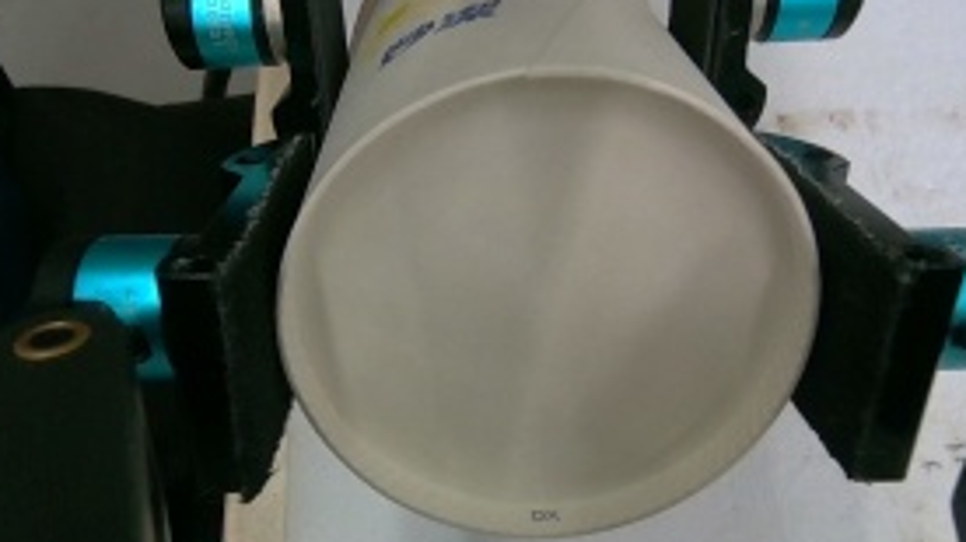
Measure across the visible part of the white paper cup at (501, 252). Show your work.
Physical size ≈ 5.1 cm
Endpoints: (302, 403), (713, 94)
Apparent size = sqrt((713 - 302)^2 + (403 - 94)^2) = 514 px
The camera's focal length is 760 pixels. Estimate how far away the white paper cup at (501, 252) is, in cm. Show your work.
Depth = focal length * physical size / apparent size = 760 * 5.1 / 514 = 7.5 cm
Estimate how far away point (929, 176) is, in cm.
21.5
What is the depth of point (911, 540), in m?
0.173
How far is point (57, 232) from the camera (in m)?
0.318
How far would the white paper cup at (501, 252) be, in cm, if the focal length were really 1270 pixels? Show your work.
Depth = focal length * physical size / apparent size = 1270 * 5.1 / 514 = 12.6 cm
